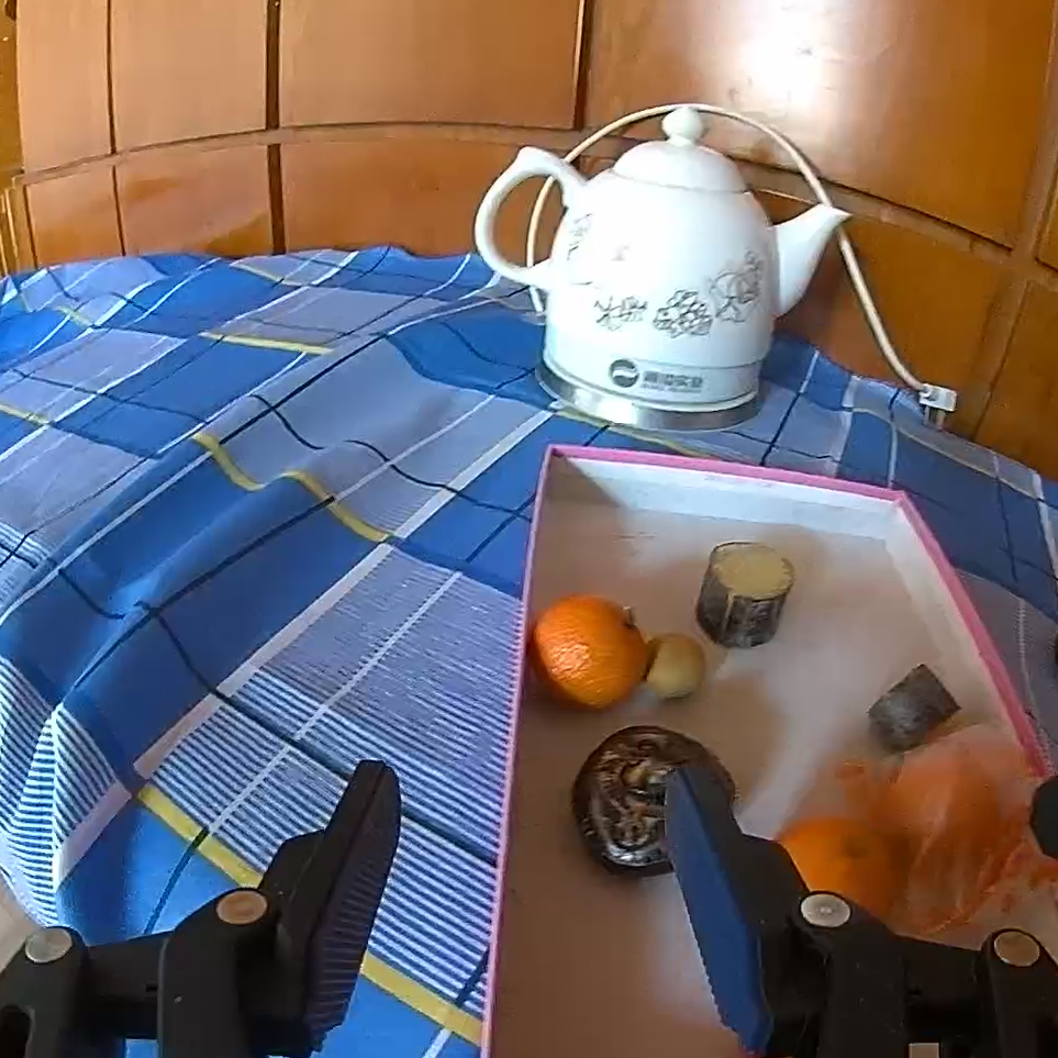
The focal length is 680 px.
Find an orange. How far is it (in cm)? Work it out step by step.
Pixel: (592, 655)
Endpoints: (563, 598), (618, 700)
Span in the image = sqrt((618 - 563)^2 + (700 - 598)^2) = 116 px
Actual span ≈ 3.7 cm
Depth = focal length * actual span / span in the image = 680 * 3.7 / 116 = 21.7 cm
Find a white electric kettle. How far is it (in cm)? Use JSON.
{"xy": [666, 277], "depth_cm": 34.2}
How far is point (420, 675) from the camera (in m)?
0.244
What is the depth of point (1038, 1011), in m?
0.050
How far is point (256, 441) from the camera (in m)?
0.343
